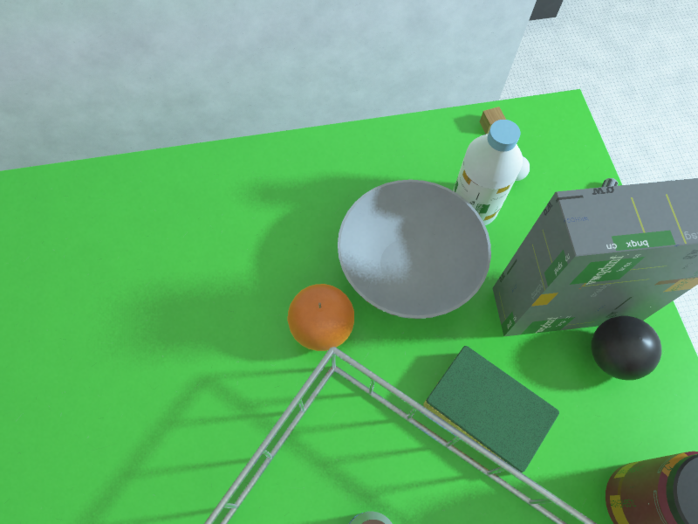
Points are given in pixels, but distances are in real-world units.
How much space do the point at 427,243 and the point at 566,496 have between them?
30.4cm

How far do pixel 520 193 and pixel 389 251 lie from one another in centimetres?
18.6

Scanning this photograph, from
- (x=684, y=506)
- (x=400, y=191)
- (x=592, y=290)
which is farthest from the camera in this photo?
(x=400, y=191)

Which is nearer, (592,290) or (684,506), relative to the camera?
(684,506)

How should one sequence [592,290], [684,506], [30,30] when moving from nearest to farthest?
[684,506], [592,290], [30,30]

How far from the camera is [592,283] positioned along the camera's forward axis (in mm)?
506

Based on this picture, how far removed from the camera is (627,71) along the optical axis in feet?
5.780

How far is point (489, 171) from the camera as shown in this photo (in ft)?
1.954

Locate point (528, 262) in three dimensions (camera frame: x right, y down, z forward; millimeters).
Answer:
(169, 0, 541)

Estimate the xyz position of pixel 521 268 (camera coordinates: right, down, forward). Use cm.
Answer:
(16.9, 0.6, 56.1)

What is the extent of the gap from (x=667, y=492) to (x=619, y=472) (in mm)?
98

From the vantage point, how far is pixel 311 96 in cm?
99.6

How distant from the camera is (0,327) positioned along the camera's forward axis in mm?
636

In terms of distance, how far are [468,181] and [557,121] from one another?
0.728 feet

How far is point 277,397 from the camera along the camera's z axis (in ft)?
1.993

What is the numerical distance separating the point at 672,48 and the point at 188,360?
1848 mm

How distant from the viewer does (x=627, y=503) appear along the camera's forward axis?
1.706ft

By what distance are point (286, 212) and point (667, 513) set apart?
0.486 metres

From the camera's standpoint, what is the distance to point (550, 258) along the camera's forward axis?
1.602 ft

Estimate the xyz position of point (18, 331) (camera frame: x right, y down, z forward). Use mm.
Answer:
(-365, 77, 634)

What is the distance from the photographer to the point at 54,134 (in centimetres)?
96.4

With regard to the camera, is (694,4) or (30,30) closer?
(30,30)

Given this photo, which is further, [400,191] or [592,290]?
[400,191]
